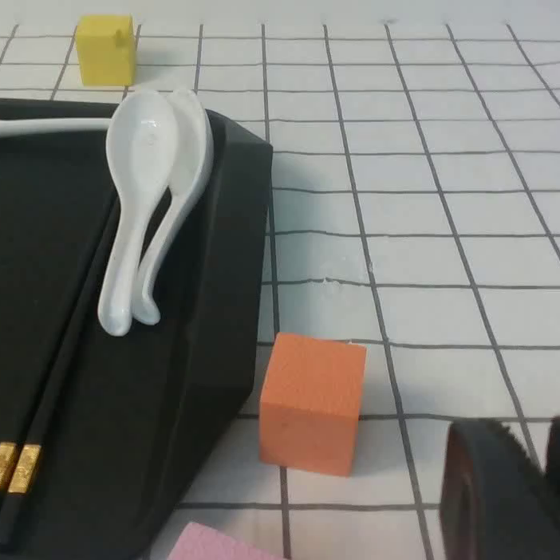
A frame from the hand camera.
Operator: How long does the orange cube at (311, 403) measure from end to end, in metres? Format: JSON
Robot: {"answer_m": 0.050}
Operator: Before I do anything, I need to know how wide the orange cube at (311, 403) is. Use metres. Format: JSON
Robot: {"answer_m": 0.035}
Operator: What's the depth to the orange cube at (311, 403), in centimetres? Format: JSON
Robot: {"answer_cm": 25.5}
